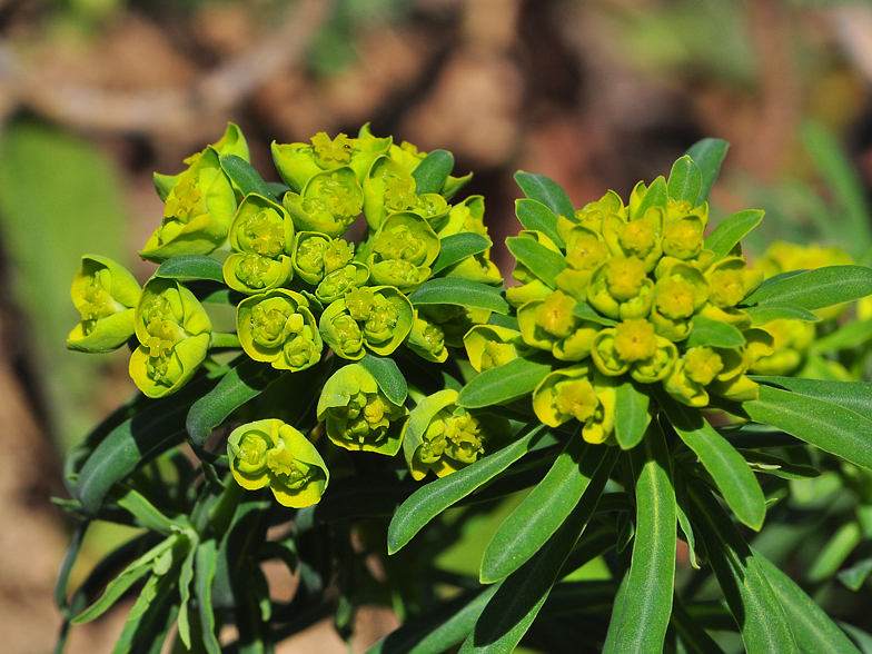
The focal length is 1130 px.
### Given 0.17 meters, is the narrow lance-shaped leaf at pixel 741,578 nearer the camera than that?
yes

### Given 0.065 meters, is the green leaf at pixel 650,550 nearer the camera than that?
no

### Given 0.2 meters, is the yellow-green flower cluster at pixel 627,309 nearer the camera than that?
yes

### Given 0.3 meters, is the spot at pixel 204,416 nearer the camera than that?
yes

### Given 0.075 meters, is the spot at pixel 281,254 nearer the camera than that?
no

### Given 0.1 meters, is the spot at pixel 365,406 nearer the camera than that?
no

